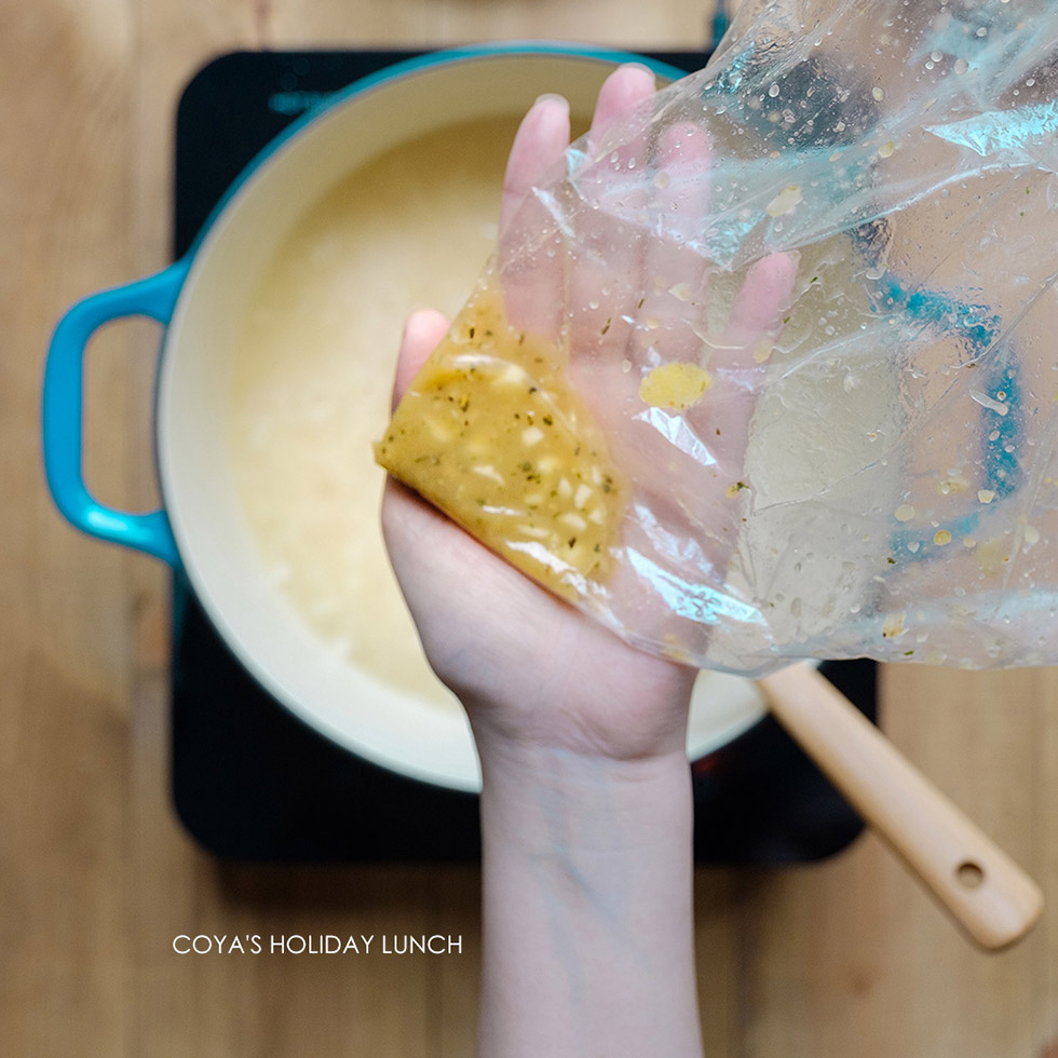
spatial distance the wooden spoon at 906,810 to the enameled dutch oven at 205,383 ... 29.2 centimeters.
the wooden spoon depth from viewpoint ... 48.1 centimeters.
foreground pick, pixel 470,459 vs the enameled dutch oven ... Pixel 470,459.
farthest of pixel 497,144 and pixel 959,244 ... Pixel 497,144.
